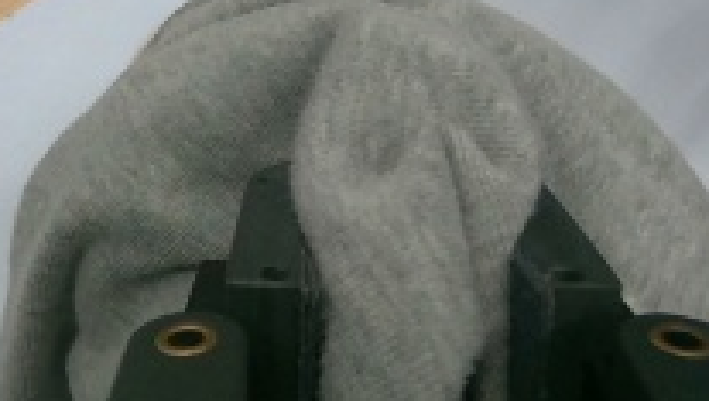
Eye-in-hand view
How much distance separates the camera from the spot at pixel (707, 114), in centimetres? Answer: 38.2 centimetres.
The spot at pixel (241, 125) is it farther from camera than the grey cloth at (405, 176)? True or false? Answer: True.
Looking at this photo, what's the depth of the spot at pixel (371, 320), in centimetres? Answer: 8.5 centimetres.
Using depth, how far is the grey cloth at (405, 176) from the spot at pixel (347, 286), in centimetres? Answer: 1.5 centimetres.
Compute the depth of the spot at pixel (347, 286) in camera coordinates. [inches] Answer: 3.4 inches.
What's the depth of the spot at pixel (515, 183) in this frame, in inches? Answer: 3.7 inches.
